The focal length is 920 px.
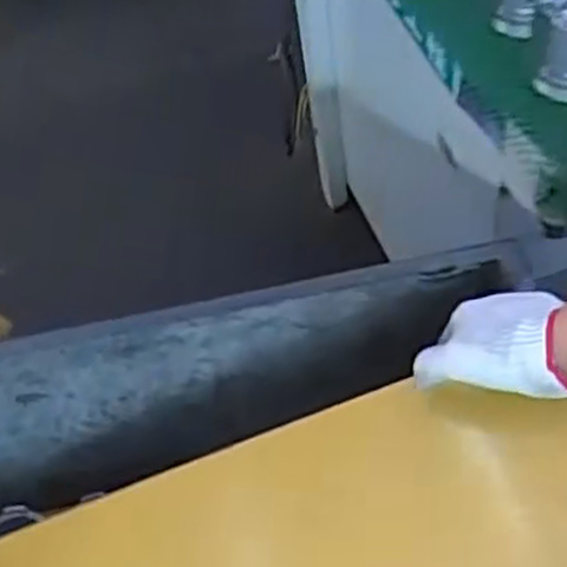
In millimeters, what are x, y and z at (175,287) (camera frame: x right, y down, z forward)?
(-233, 9, 1988)

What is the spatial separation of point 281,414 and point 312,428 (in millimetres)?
292

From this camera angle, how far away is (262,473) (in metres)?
0.684

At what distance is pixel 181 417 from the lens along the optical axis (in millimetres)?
949

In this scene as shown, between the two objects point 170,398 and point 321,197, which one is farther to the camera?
point 321,197

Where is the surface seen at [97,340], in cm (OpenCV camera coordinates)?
(-17.0, 5.3, 84.5)

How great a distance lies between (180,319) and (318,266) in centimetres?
115.3

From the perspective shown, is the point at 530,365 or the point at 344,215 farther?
the point at 344,215

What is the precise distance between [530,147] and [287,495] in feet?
1.261

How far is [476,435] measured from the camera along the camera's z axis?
63.6cm

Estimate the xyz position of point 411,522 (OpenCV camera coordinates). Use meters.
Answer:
(0.091, 0.169, 0.641)

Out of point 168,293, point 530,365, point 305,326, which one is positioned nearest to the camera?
point 530,365

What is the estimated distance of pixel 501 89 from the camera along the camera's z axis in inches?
35.81

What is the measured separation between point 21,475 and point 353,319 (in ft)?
1.334

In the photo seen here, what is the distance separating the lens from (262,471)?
2.246 ft

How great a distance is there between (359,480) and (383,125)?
0.920 meters

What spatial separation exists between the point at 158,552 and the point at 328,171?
3.615 ft

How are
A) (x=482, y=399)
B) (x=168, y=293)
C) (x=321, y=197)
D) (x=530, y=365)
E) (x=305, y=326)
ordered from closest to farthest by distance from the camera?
(x=530, y=365)
(x=482, y=399)
(x=305, y=326)
(x=321, y=197)
(x=168, y=293)

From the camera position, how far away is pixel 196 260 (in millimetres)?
1939

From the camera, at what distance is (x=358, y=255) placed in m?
1.942

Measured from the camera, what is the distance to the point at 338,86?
157.5cm

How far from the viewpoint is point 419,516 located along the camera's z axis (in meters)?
0.641
